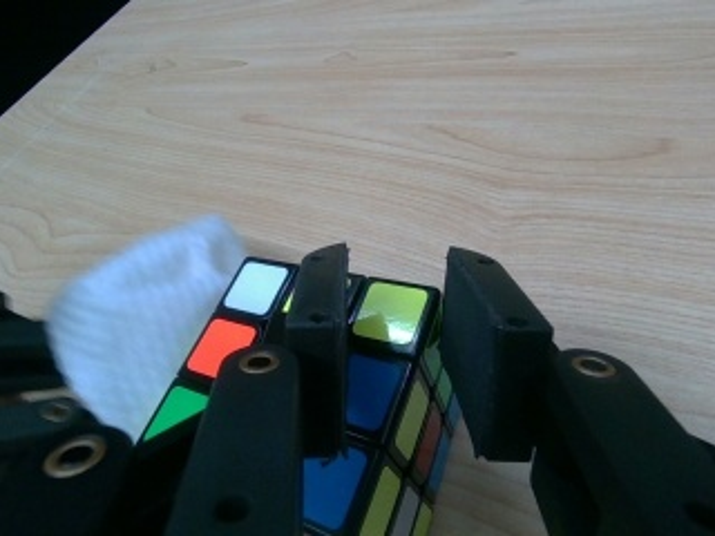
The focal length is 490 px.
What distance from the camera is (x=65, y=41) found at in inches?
18.87

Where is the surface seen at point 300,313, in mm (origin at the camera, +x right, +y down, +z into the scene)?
(-9, 7, 75)

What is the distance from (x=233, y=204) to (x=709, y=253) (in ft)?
0.640

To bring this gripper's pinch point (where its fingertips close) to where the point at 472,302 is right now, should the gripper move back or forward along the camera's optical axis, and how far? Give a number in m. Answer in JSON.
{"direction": "back", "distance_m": 0.029}

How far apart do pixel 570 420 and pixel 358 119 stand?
213 millimetres

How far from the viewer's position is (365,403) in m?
0.087

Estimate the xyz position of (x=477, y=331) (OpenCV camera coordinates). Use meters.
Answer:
(0.020, 0.011, 0.081)

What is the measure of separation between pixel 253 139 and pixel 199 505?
0.246 m

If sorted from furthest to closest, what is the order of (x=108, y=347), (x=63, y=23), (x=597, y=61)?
(x=63, y=23) → (x=597, y=61) → (x=108, y=347)

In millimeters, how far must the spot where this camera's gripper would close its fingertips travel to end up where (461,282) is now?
26

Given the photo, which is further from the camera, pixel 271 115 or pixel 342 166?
pixel 271 115

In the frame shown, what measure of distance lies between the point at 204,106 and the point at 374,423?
280mm

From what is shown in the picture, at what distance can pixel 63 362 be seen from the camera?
0.435 ft

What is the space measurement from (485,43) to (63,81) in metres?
0.362

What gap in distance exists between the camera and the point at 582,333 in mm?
151

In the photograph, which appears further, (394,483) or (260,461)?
(394,483)

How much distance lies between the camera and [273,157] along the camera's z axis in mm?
253

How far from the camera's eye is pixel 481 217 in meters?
0.190

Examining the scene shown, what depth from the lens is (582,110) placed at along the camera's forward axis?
0.679ft

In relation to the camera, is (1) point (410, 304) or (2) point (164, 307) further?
(2) point (164, 307)

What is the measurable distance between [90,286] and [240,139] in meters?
0.156

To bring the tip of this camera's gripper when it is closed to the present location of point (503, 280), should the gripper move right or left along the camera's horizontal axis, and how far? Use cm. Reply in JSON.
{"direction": "right", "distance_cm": 1.9}

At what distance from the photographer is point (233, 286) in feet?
0.359

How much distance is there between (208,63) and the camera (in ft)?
1.130

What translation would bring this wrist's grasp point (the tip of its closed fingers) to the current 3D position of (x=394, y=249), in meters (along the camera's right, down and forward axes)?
(0.008, -0.014, 0.080)

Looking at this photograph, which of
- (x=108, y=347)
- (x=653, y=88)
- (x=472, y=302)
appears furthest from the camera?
(x=653, y=88)

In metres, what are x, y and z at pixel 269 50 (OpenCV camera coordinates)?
(-0.060, -0.148, 0.328)
